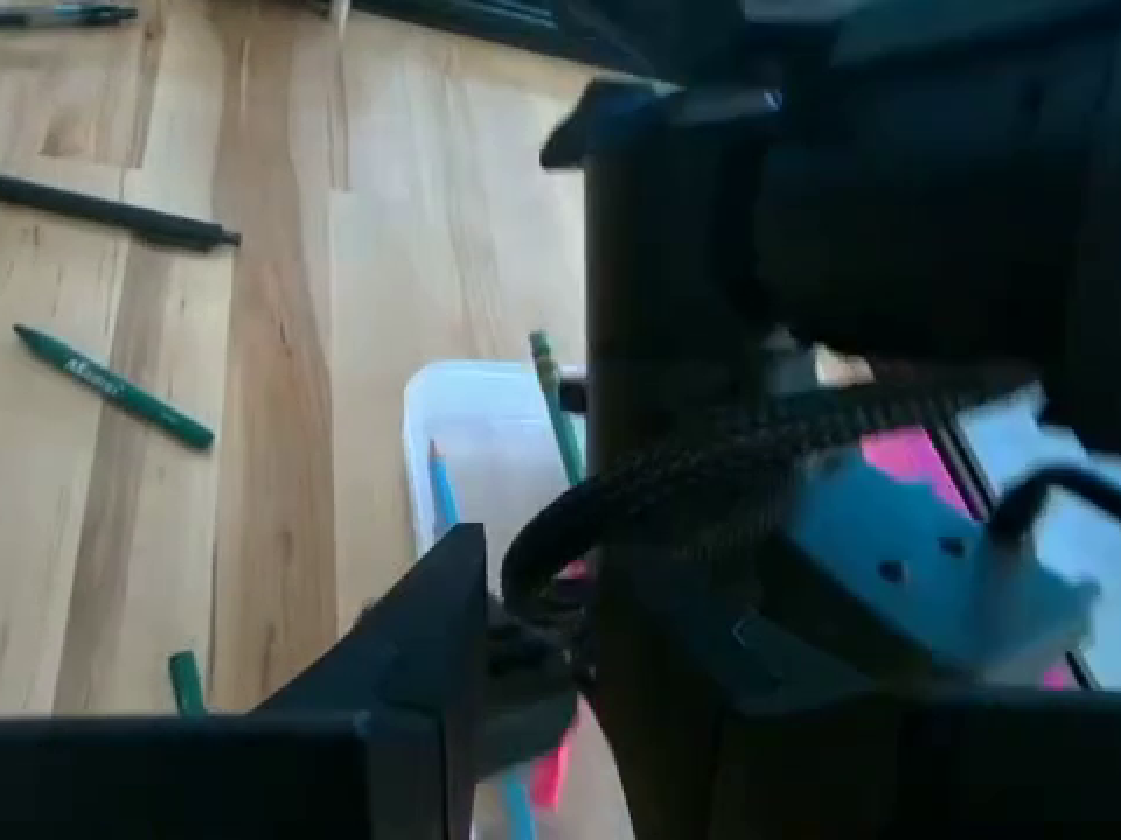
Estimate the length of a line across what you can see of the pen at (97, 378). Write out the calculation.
Physical size ≈ 8.5 cm
Edges: (15, 330), (208, 443)
Apparent size = √((208 − 15)² + (443 − 330)²) = 224 px
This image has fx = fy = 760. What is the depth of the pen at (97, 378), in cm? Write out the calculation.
Distance from the camera = focal length × physical size ÷ apparent size = 760 × 8.5 ÷ 224 = 28.8 cm
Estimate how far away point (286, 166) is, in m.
0.386
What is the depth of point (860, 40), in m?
0.125
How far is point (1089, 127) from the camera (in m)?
0.095
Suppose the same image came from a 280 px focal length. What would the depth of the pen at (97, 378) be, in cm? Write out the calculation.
Distance from the camera = focal length × physical size ÷ apparent size = 280 × 8.5 ÷ 224 = 10.6 cm
